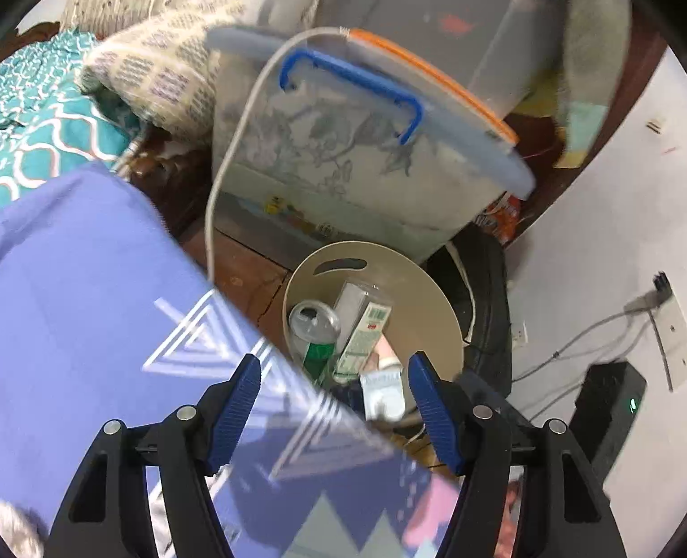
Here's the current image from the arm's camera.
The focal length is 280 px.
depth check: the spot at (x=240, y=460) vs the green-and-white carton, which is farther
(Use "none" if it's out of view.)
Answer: the green-and-white carton
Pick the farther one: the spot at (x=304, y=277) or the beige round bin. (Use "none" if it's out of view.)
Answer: The beige round bin is further away.
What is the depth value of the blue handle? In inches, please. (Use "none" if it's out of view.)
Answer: 8.3 in from the camera.
